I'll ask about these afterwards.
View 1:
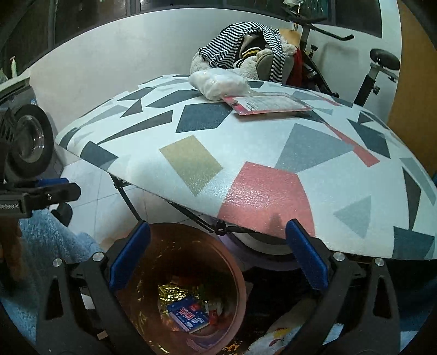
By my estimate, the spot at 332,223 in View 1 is one hundred fifteen millimetres from the camera.
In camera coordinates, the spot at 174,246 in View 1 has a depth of three hundred twenty-eight millimetres.
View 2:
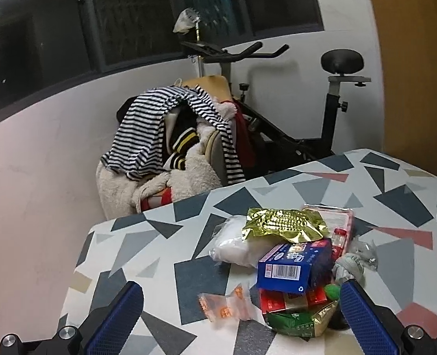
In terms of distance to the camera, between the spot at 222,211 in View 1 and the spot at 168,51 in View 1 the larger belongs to the spot at 168,51 in View 1.
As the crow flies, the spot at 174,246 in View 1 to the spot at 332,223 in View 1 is three hundred six millimetres.
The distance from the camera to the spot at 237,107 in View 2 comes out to one thousand fifty-six millimetres.
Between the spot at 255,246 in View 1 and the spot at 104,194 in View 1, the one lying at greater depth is the spot at 104,194 in View 1.
